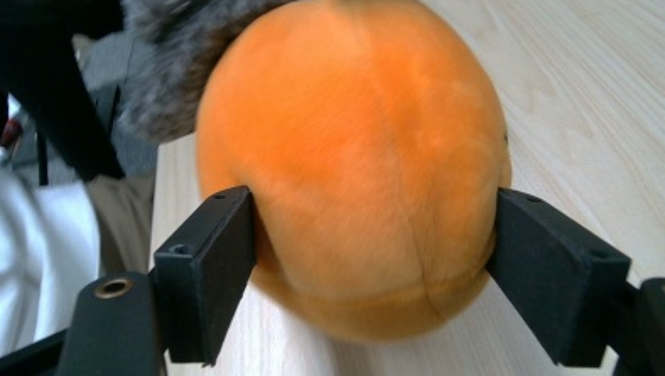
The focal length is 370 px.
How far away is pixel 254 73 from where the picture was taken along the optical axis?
11.2 centimetres

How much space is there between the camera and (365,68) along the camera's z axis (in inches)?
3.56

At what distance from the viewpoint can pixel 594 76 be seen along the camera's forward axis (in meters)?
0.237

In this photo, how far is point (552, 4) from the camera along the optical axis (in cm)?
28.5

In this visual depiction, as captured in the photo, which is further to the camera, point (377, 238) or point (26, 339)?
point (26, 339)

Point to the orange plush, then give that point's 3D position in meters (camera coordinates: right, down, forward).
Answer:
[353,161], at (0.006, -0.007, 0.100)

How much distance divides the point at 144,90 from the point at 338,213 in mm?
97

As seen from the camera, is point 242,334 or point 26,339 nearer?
point 242,334

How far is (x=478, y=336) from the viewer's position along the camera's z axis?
0.159 m

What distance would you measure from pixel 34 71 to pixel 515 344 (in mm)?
451

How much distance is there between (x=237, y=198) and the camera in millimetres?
86

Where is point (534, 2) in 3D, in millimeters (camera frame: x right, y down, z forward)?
(162, -149, 290)

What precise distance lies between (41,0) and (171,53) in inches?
9.10

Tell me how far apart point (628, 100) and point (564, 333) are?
0.222 meters

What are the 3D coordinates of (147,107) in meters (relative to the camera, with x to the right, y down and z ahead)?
(-0.072, -0.032, 0.143)

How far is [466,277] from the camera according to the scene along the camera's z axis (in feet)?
0.300

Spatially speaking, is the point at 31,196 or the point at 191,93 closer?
the point at 191,93

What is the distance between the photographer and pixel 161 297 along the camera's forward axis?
6.6cm
